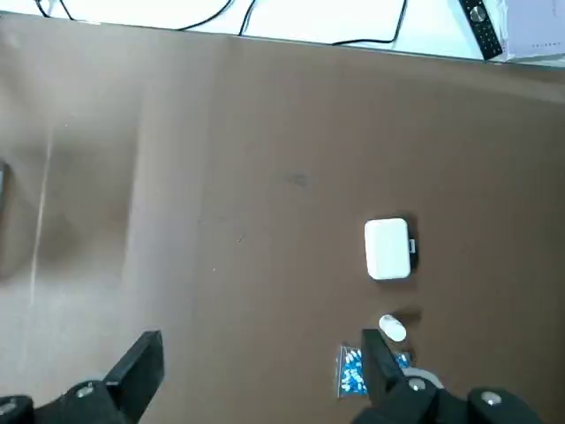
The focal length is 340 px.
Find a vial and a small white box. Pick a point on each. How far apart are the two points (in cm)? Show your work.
Vial: at (393, 327), depth ≈ 60.8 cm
Small white box: at (387, 250), depth ≈ 61.8 cm
Offset in the image plane ≈ 13.7 cm
Depth offset = 61.8 − 60.8 = 1.0 cm
Total distance = √(offset in the image plane² + depth offset²) = √(13.7² + 1.0²) = 13.7 cm
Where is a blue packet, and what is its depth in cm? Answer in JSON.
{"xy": [353, 370], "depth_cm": 63.7}
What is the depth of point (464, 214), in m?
0.656
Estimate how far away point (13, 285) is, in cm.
62.7
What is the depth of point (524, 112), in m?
0.664
